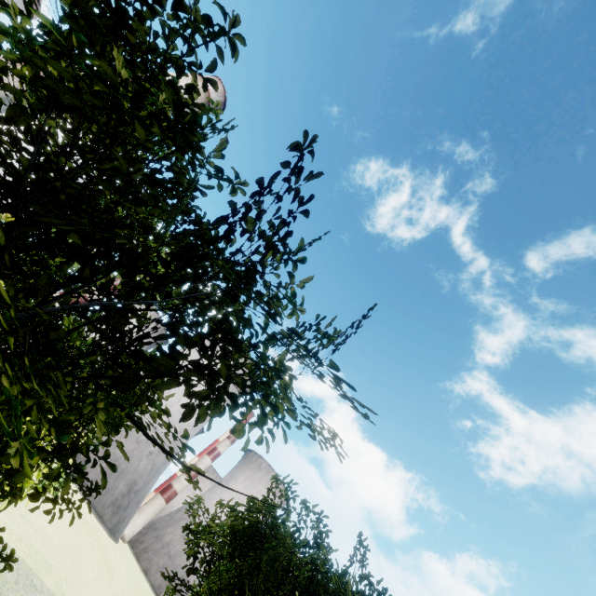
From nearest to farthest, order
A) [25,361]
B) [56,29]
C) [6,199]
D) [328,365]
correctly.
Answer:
[328,365]
[25,361]
[56,29]
[6,199]

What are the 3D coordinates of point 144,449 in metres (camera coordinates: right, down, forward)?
(-32.68, 32.28, 63.56)

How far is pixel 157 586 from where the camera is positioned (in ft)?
250

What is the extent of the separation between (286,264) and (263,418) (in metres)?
3.13

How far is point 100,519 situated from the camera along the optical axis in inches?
2121

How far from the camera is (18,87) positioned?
31906 millimetres

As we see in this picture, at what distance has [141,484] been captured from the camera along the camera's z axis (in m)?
62.8

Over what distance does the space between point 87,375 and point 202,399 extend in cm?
227

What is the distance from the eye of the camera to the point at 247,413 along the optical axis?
3596mm

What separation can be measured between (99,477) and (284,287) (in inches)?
2769

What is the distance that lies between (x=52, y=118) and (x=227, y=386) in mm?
3822

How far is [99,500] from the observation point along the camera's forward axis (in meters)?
54.4

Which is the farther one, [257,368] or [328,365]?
[257,368]

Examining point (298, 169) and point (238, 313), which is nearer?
point (298, 169)

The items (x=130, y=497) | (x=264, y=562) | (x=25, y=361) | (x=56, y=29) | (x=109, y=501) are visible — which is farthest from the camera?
(x=130, y=497)

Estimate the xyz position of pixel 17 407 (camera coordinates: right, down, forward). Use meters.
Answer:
(-1.59, 0.62, 1.69)

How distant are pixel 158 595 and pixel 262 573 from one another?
10043cm

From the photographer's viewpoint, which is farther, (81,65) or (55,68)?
(81,65)

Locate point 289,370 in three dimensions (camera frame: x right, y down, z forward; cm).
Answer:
(-10, 80, 329)

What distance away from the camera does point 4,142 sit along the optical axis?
2.79m

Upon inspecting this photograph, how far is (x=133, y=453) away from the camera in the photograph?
61281 mm

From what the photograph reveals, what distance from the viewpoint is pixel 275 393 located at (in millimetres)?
3473

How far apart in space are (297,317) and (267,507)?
677 cm
